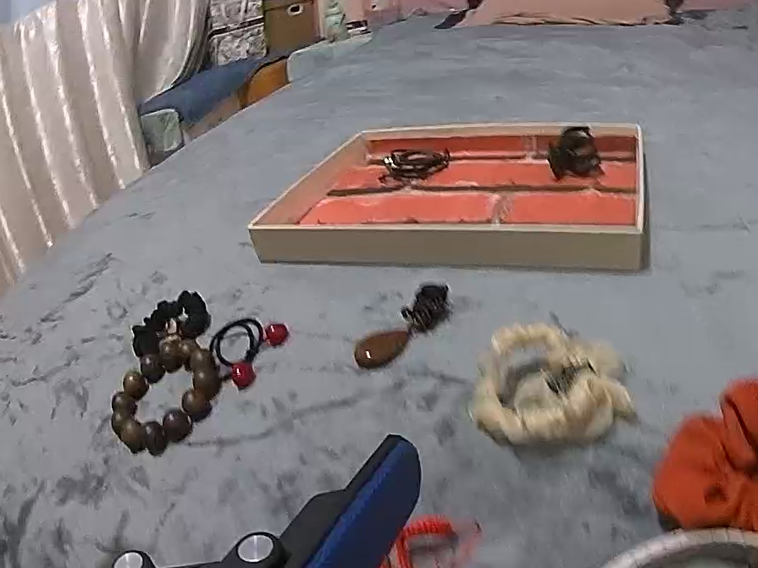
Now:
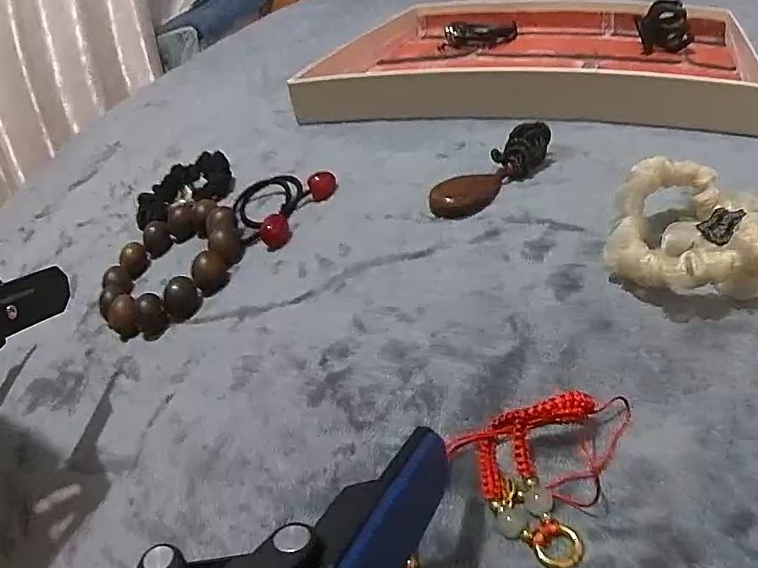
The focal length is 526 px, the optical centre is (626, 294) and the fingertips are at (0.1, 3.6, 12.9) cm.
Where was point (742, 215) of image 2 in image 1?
[580, 373]
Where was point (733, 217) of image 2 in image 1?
[572, 374]
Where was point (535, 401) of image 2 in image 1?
[416, 520]
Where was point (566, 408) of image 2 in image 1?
[433, 527]
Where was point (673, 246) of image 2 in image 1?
[525, 398]
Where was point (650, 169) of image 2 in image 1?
[504, 340]
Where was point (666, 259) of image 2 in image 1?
[508, 416]
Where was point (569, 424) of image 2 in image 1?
[437, 537]
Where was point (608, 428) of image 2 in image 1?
[464, 540]
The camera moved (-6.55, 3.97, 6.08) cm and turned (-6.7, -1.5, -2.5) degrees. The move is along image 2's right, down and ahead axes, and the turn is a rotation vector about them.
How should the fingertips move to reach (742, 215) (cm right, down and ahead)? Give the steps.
Same point in image 1: (580, 373)
Lens distortion: small
Without the rotation = (580, 373) rotated by (6.7, 1.5, 2.5) degrees = (592, 309)
Shift in x = 592 - 742 = -150 px
Pixels from centre = 592 - 626 = -34 px
Depth = (focal length * move right - pixels from centre * move ahead) / shift = (526 * (-6.55) - (-34) * 6.08) / (-150) = (-3445.3 - (-206.72)) / (-150) = -3238.58 / (-150) = 21.6 cm
Right of the camera = (x - centre x) * depth / focal length = (742 - 626) * 21.6 / 526 = 4.8 cm
Down from the camera = (y - centre y) * depth / focal length = (215 - 294) * 21.6 / 526 = -3.2 cm
From the fingertips = (right, down, depth) - fingertips = (4.8, -3.2, 21.6) - (0.1, 3.6, 12.9) = (4.7, -6.8, 8.7) cm
Between the fingers? no
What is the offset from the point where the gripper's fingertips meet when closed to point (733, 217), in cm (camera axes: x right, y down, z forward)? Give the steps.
Same point in image 1: (572, 374)
Lens distortion: small
Without the rotation = (572, 374) rotated by (6.7, 1.5, 2.5) degrees = (584, 310)
Shift in x = 584 - 733 = -149 px
Pixels from centre = 584 - 626 = -42 px
Depth = (focal length * move right - pixels from centre * move ahead) / shift = (526 * (-6.55) - (-42) * 6.08) / (-149) = (-3445.3 - (-255.36)) / (-149) = -3189.94 / (-149) = 21.4 cm
Right of the camera = (x - centre x) * depth / focal length = (733 - 626) * 21.4 / 526 = 4.4 cm
Down from the camera = (y - centre y) * depth / focal length = (217 - 294) * 21.4 / 526 = -3.1 cm
From the fingertips = (right, down, depth) - fingertips = (4.4, -3.1, 21.4) - (0.1, 3.6, 12.9) = (4.3, -6.7, 8.5) cm
Between the fingers? no
